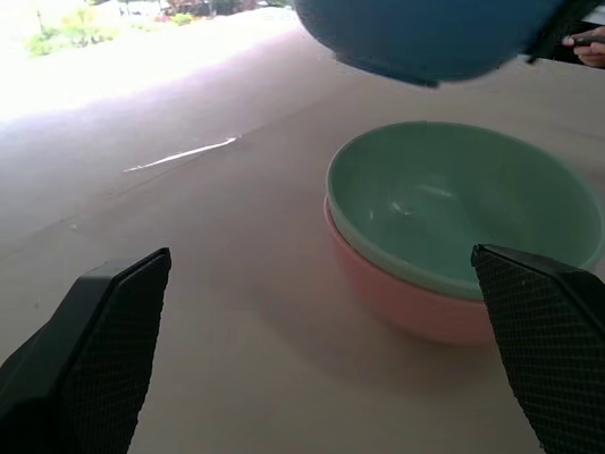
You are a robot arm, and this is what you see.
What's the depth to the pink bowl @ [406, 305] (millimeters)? 210 mm
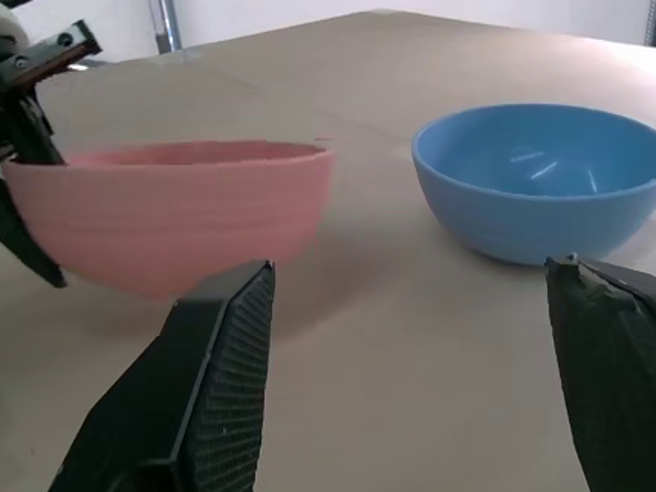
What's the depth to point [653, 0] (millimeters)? 902 mm
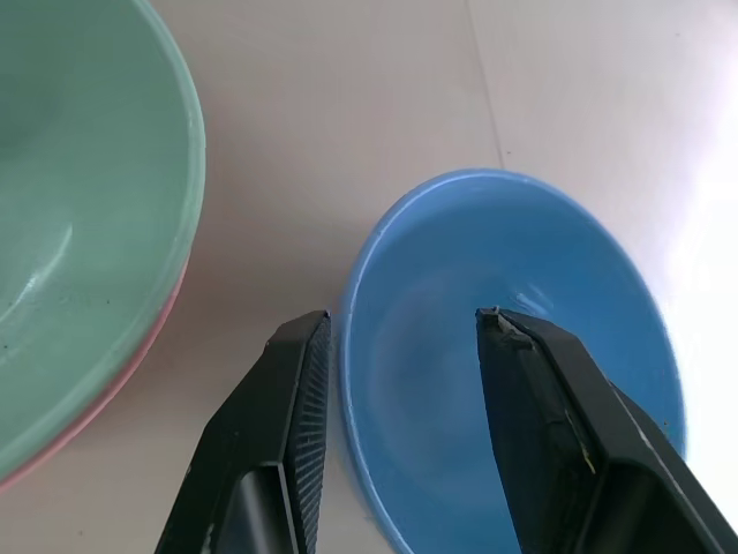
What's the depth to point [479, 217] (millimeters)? 149 mm
